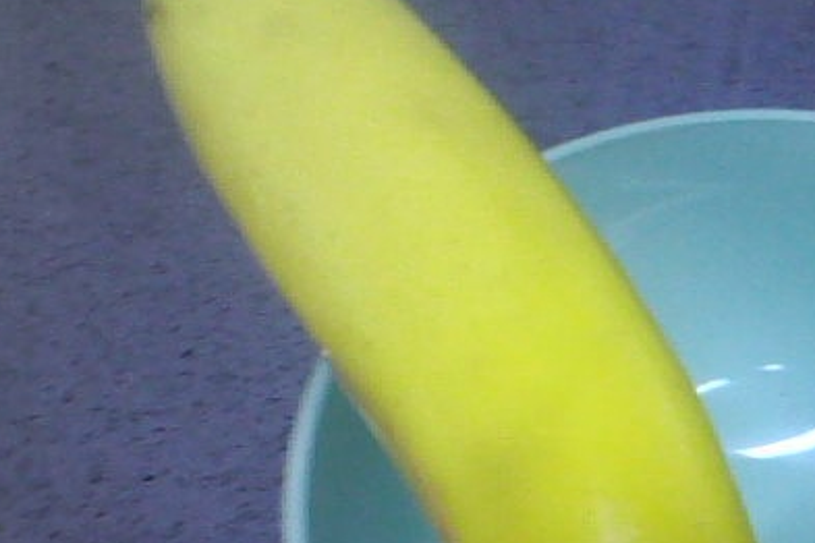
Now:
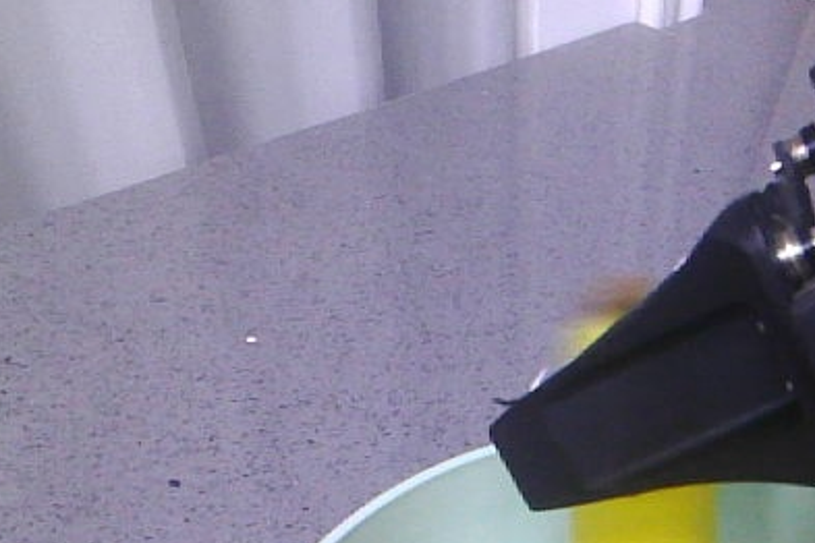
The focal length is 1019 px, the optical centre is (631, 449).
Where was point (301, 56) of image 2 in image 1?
out of view
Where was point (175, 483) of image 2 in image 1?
hidden
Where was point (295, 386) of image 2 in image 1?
hidden
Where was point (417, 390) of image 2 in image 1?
hidden
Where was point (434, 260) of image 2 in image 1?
out of view
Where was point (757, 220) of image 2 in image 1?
moved
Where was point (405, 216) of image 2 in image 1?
out of view
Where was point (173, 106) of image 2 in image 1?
out of view
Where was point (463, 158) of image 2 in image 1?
out of view
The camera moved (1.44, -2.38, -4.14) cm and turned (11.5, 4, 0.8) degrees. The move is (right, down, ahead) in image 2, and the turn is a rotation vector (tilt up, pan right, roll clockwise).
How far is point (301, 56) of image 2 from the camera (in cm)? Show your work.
Match in image 1: out of view, so can't triangulate
Depth ≈ 64.0 cm
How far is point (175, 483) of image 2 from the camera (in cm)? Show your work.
Match in image 1: hidden, so can't triangulate
Depth ≈ 39.4 cm
